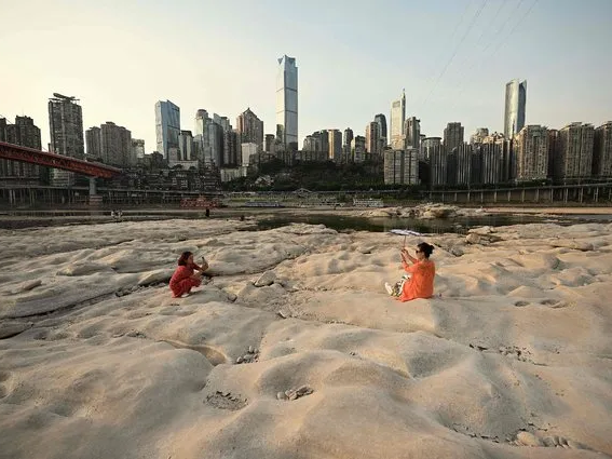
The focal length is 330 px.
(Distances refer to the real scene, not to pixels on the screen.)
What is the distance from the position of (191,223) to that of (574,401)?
30048 millimetres

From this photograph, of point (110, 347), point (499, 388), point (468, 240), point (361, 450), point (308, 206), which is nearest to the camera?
point (361, 450)

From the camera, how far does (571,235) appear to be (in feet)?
62.1

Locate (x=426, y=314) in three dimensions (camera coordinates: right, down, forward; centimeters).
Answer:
(202, 143, 545)

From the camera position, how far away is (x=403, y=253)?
7.70 meters

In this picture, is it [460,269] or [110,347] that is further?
[460,269]

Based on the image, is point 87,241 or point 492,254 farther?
point 87,241

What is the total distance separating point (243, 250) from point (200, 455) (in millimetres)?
10925

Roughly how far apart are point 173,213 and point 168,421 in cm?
5138

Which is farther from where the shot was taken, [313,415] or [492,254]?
[492,254]

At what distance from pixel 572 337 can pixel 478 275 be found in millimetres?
3480

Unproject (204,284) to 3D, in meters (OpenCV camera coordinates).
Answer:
(-2.63, 1.44, 8.76)

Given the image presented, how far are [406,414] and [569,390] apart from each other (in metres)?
1.87

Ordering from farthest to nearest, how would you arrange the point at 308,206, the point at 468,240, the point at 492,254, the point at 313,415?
the point at 308,206
the point at 468,240
the point at 492,254
the point at 313,415

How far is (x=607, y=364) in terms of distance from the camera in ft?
12.4

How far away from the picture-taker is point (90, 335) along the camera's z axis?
5.58 m

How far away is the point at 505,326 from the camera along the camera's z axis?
5000mm

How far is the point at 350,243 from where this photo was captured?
16.3 meters

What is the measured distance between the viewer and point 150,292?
8.08m

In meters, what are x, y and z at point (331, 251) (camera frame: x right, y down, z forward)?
(1.08, 0.89, 13.51)

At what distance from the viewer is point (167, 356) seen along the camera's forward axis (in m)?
3.96

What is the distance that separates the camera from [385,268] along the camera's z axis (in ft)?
31.9

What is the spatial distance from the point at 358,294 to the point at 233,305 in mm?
2605
